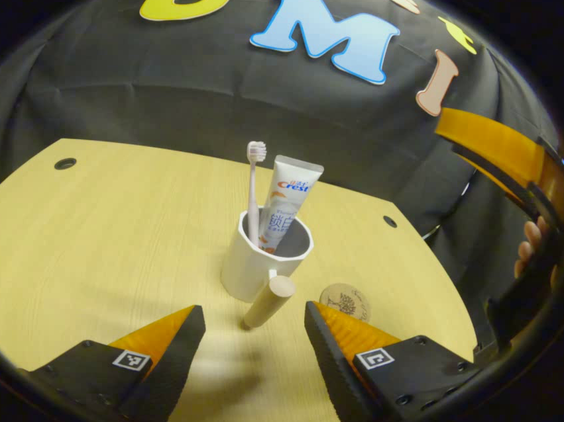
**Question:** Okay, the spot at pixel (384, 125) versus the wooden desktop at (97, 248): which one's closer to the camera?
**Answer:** Looks like the wooden desktop at (97, 248).

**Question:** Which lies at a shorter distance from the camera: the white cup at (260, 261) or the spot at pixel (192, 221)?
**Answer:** The white cup at (260, 261) sits closer.

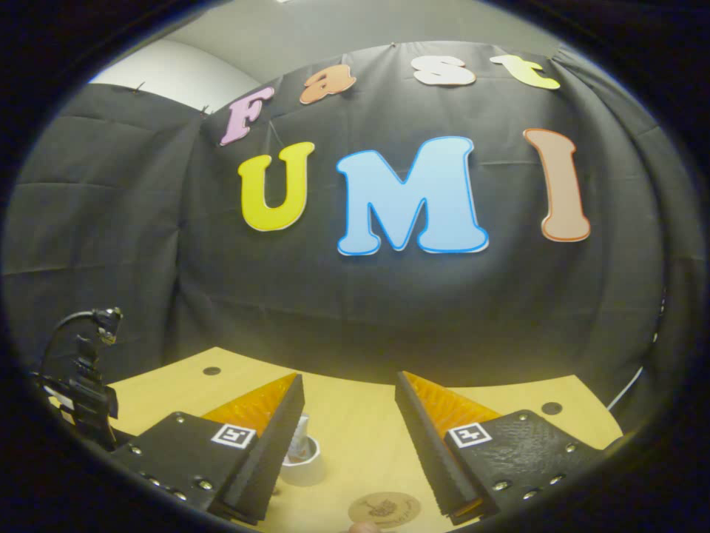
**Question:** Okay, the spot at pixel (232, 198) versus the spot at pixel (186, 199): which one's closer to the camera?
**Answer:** Looks like the spot at pixel (232, 198).

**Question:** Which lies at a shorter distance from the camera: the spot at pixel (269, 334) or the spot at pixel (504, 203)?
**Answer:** The spot at pixel (504, 203) sits closer.

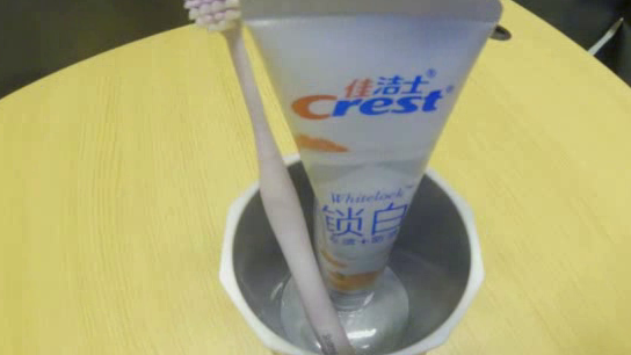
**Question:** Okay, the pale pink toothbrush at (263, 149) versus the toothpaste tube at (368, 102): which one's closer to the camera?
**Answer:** Looks like the toothpaste tube.

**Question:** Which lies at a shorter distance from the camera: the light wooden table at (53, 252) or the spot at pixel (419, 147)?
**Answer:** The spot at pixel (419, 147) sits closer.

